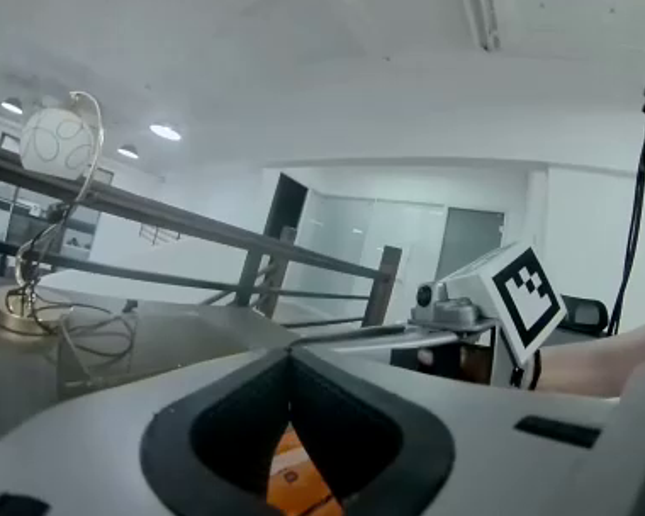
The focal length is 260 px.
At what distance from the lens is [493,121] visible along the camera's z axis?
1.980 meters

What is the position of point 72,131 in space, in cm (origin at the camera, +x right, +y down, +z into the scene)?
(-38.7, -18.7, 25.7)

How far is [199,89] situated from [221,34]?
4.328ft

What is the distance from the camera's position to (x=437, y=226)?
13.064 feet

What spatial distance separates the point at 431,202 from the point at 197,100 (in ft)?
14.745

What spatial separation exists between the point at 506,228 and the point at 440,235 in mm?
996

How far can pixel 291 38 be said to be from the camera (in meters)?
2.483

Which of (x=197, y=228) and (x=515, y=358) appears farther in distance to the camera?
(x=197, y=228)

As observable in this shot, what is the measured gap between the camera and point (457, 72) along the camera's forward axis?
214.6 centimetres

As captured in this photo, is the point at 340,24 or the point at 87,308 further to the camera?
the point at 340,24

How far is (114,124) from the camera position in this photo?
432.1cm

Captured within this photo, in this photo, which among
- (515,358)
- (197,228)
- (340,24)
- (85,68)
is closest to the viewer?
(515,358)

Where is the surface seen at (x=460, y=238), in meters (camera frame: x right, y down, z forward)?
(2.137, -0.260, 3.771)

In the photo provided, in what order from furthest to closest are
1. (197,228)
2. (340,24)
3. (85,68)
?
(85,68), (340,24), (197,228)

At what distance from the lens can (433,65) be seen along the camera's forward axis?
2.276 metres

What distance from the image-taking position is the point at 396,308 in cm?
414.8

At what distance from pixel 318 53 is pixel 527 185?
3493 mm

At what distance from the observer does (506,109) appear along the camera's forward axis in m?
1.910

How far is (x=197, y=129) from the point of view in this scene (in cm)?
438.0

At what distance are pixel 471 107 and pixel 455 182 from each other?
1.829 meters

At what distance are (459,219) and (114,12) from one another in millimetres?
5798

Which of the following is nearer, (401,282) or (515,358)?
(515,358)

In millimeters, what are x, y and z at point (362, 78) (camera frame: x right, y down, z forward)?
(547, -2189, 2713)
